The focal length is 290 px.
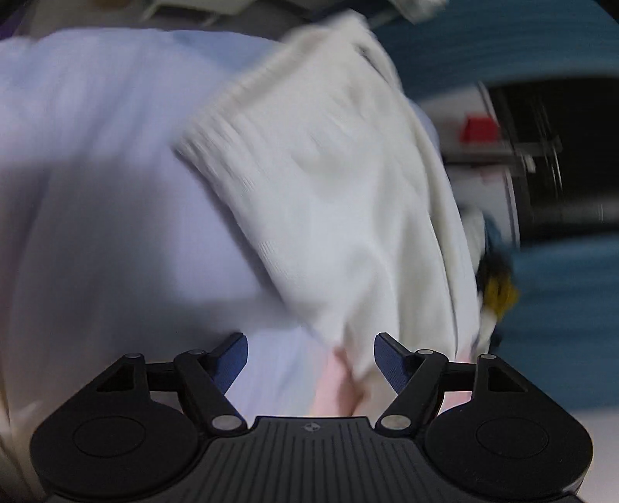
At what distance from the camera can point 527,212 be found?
151.9 cm

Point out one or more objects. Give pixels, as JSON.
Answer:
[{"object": "garment", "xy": [317, 193]}]

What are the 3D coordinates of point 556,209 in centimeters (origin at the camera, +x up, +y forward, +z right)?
(38.1, 142.5, 163.2)

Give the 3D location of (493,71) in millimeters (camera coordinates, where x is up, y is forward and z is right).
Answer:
(1163, 1193, 1064)

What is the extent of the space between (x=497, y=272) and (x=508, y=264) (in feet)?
0.481

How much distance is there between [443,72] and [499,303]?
139.7 centimetres

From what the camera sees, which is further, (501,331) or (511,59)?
(501,331)

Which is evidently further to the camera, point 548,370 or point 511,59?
point 548,370

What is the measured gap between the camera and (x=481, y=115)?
4.021 feet

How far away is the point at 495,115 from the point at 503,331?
1431 mm

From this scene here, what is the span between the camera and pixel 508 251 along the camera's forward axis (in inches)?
57.18

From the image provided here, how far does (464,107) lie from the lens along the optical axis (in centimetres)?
145.5

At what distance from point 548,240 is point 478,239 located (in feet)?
2.504

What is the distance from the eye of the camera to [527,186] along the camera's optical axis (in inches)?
57.68

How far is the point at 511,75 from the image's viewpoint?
1.141 metres

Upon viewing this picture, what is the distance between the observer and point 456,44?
48.38 inches

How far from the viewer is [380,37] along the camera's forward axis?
1.429m
